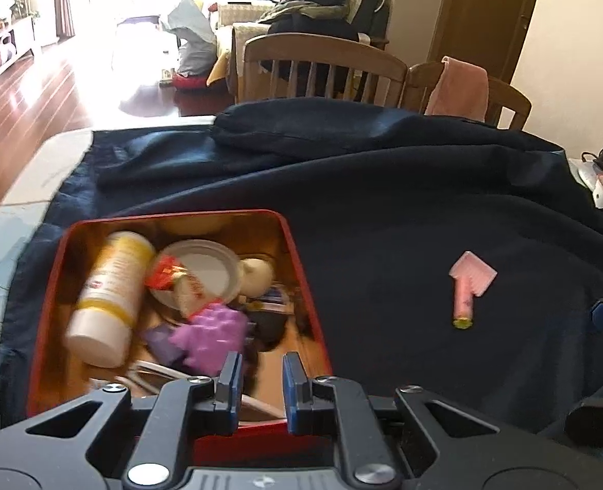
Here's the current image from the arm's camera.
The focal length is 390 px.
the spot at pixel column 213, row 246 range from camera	0.322m
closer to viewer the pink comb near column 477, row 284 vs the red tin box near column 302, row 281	the red tin box
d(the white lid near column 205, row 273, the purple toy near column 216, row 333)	0.079m
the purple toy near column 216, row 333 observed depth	0.240m
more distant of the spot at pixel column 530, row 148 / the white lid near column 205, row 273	the spot at pixel column 530, row 148
